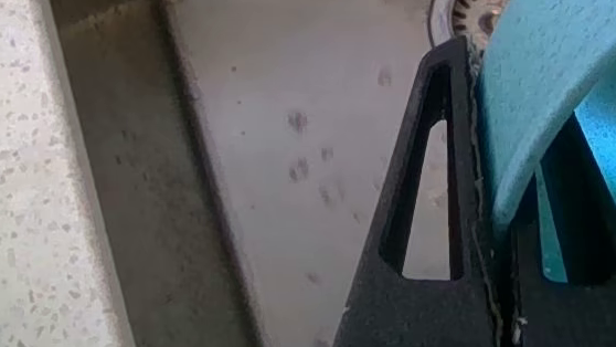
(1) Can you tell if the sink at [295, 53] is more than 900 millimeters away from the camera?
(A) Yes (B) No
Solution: B
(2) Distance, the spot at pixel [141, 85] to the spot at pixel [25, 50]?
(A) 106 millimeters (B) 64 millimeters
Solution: A
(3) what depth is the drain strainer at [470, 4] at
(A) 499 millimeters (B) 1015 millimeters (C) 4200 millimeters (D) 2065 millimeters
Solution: A
